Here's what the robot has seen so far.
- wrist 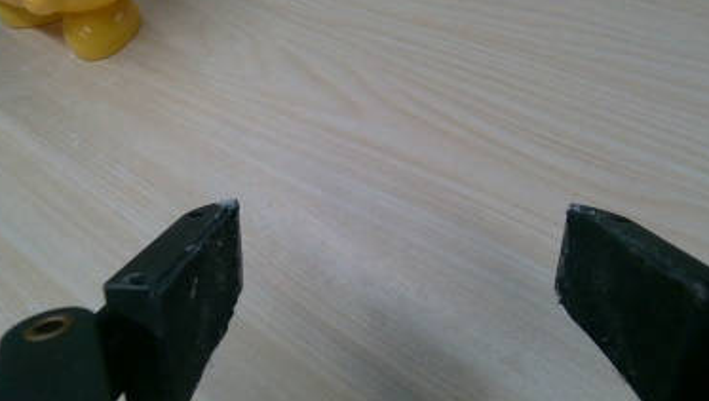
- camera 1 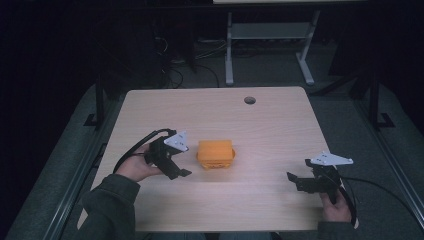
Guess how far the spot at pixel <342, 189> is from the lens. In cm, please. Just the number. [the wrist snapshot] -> 17.3
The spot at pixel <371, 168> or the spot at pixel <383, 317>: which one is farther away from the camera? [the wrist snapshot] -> spot at pixel <371, 168>
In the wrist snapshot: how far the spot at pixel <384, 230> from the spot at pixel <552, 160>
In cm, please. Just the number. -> 8.2
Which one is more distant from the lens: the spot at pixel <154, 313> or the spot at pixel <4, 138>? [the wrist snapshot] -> spot at pixel <4, 138>
